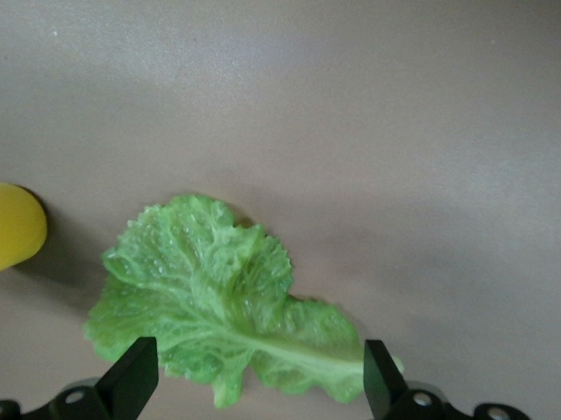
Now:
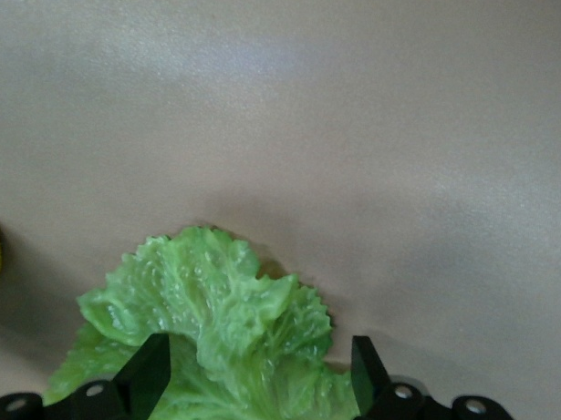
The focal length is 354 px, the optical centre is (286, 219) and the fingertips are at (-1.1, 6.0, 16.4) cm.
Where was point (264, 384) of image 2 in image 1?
[243, 310]
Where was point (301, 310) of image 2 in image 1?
[268, 254]
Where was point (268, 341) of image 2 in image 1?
[244, 279]
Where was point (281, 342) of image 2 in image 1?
[254, 281]
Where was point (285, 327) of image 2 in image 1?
[256, 268]
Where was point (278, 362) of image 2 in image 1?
[253, 294]
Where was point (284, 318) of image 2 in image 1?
[255, 261]
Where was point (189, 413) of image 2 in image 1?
[188, 334]
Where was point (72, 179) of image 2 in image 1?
[96, 165]
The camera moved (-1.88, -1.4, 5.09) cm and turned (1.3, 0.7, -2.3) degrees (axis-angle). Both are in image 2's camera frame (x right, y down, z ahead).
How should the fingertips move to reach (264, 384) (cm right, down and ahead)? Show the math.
In image 1: (243, 310)
Lens distortion: small
Corrected for the turn = (243, 310) rotated by (-1.3, -0.7, 2.3) degrees = (235, 317)
Parallax in y = 317 - 384 = -67 px
Pixels from centre = 317 - 219 = 98 px
Depth = (focal length · move down - pixels from centre · move ahead) / parallax = (354 · (-1.4) - 98 · 5.09) / (-67) = (-495.6 - 498.82) / (-67) = -994.42 / (-67) = 14.8 cm
Right of the camera = (x - centre x) · depth / focal length = (264 - 286) · 14.8 / 354 = -0.9 cm
Down from the camera = (y - centre y) · depth / focal length = (384 - 219) · 14.8 / 354 = 6.9 cm
Offset = (right, down, depth) - fingertips = (-0.9, 6.9, 14.8) - (-1.1, 6.0, 16.4) = (0.2, 0.9, -1.6) cm
Between the fingers? yes
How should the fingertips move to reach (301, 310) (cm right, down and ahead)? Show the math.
In image 1: (268, 254)
Lens distortion: small
Corrected for the turn = (268, 254) rotated by (-1.3, -0.7, 2.3) degrees = (262, 261)
Parallax in y = 261 - 310 = -49 px
Pixels from centre = 261 - 219 = 42 px
Depth = (focal length · move down - pixels from centre · move ahead) / parallax = (354 · (-1.4) - 42 · 5.09) / (-49) = (-495.6 - 213.78) / (-49) = -709.38 / (-49) = 14.5 cm
Right of the camera = (x - centre x) · depth / focal length = (301 - 286) · 14.5 / 354 = 0.6 cm
Down from the camera = (y - centre y) · depth / focal length = (310 - 219) · 14.5 / 354 = 3.7 cm
Offset = (right, down, depth) - fingertips = (0.6, 3.7, 14.5) - (-1.1, 6.0, 16.4) = (1.7, -2.3, -1.9) cm
Between the fingers? no
